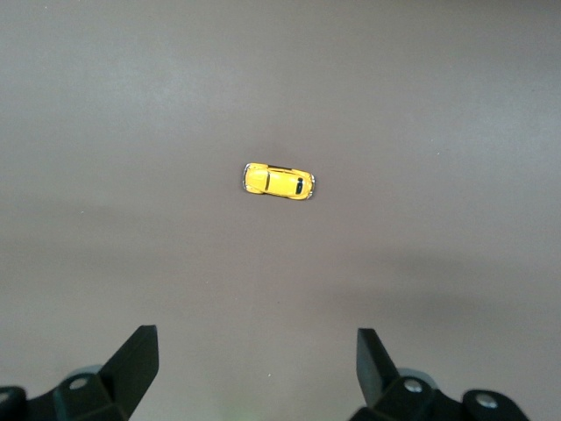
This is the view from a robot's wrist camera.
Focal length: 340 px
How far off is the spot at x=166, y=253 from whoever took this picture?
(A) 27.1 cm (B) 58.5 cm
B
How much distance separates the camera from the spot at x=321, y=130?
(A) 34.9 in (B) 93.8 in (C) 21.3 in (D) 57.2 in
C
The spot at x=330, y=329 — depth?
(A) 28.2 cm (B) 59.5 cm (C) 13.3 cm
B
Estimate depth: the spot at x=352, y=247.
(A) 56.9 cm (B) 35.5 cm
A
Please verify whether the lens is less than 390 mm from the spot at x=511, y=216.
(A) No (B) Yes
A
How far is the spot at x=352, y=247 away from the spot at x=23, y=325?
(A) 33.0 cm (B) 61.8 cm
B
